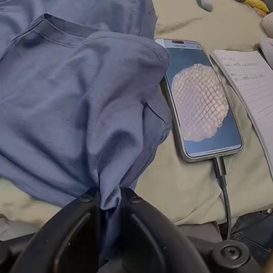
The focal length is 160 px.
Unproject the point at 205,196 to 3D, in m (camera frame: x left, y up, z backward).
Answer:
(-0.062, -0.055, -0.131)

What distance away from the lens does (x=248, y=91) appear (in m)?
0.180

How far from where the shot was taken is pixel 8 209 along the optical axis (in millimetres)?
89

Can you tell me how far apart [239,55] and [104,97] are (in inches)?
9.58

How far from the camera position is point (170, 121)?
14.1 cm

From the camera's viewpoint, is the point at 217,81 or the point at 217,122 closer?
the point at 217,122

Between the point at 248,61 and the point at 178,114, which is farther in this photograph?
the point at 248,61

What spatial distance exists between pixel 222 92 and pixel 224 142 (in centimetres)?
6.0

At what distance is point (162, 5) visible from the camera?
220 mm

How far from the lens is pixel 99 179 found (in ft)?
0.324

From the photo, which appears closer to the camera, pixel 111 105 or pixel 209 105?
pixel 111 105

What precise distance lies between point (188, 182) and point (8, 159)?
0.497ft

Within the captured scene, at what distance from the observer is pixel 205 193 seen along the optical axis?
5.19 inches

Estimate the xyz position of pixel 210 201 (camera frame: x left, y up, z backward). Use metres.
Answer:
(-0.068, -0.059, -0.130)

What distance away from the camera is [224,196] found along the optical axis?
130 millimetres

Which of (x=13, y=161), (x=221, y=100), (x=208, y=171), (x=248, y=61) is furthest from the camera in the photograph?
(x=248, y=61)

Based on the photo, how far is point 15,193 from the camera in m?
0.096

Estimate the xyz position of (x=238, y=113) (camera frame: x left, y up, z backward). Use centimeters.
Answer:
(-12.2, 2.3, -16.5)

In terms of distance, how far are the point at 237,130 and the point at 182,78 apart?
80 mm

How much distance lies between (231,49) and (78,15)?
24.4cm

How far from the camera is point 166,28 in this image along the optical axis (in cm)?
19.4

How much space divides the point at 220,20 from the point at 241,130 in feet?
0.809

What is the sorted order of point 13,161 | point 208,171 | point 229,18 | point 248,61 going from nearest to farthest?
1. point 13,161
2. point 208,171
3. point 248,61
4. point 229,18
